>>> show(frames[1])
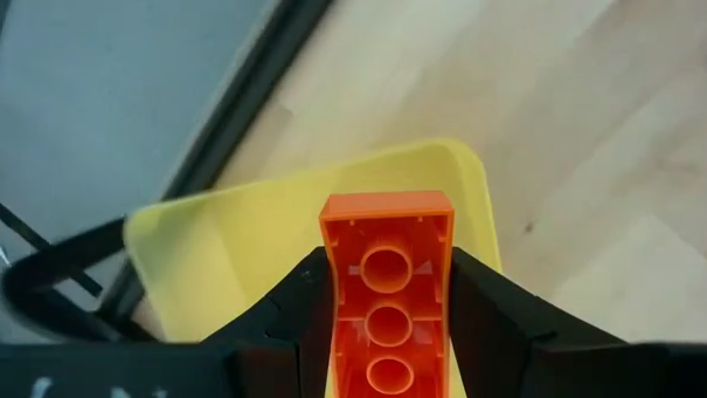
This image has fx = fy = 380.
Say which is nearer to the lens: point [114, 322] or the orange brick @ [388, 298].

The orange brick @ [388, 298].

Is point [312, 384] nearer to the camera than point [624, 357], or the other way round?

Point [624, 357].

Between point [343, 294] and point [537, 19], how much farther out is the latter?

9.0 cm.

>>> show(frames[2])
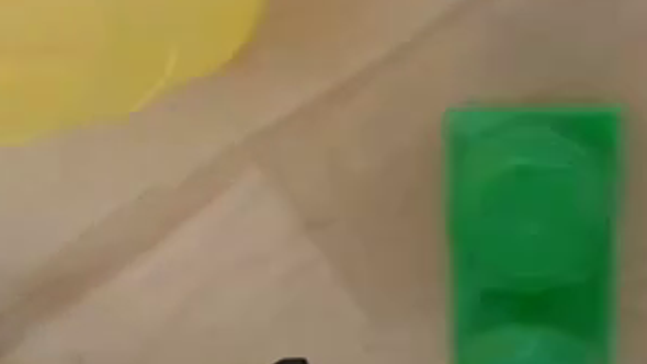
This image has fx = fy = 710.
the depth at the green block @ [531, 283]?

10.9 cm.

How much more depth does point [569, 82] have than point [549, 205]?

2.9 cm.

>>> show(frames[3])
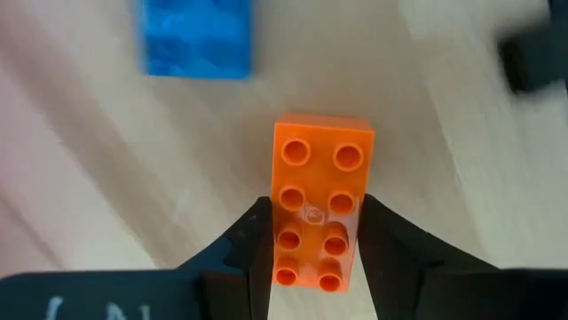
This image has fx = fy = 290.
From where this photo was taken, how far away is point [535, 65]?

9.8 cm.

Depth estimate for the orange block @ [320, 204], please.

9.5 cm.

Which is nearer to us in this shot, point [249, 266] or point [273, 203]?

Point [249, 266].

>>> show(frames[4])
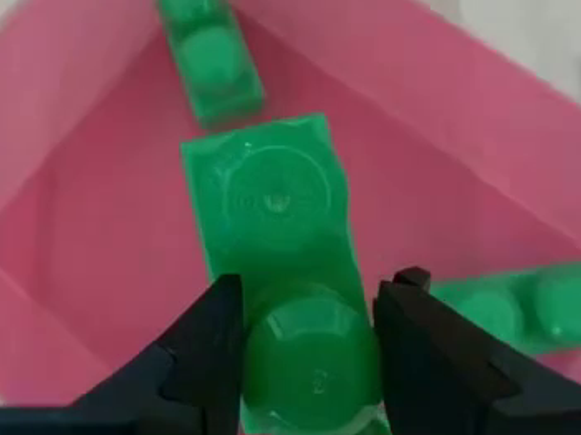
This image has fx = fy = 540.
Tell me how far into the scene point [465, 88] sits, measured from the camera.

19.6 cm.

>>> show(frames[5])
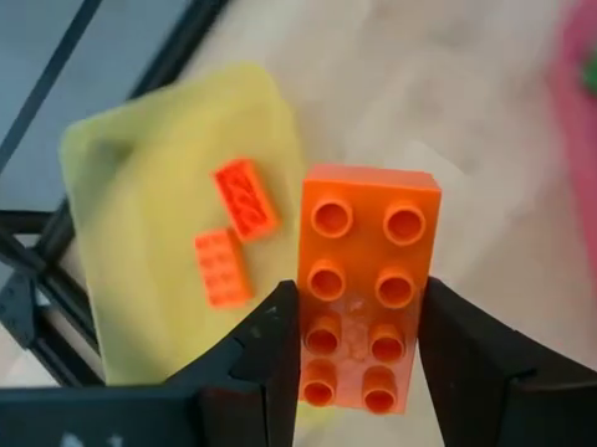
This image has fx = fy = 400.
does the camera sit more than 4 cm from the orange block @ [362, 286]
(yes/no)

Yes.

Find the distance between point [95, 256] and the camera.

35.1 cm.

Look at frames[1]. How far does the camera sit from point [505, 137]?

20.6 cm.

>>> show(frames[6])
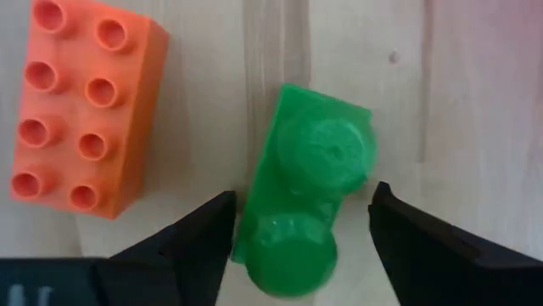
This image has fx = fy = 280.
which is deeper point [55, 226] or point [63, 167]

Point [55, 226].

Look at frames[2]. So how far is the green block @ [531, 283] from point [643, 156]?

4.3 cm.

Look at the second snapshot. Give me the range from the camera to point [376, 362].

15.7 cm.

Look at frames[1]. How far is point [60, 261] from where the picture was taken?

30.6 cm.

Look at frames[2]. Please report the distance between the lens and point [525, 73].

13.7 cm.

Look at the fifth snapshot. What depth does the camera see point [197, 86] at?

30.7 cm.

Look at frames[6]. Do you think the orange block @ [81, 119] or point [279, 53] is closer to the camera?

The orange block @ [81, 119].

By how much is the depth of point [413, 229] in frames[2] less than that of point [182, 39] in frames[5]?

21.4 cm.

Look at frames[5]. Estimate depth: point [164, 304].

37.8 cm.

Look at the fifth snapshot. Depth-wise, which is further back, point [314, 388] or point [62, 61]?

Point [62, 61].

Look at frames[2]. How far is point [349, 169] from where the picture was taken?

15.1 cm.

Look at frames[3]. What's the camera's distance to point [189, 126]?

11.3 cm.

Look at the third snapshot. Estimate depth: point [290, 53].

10.3 cm.

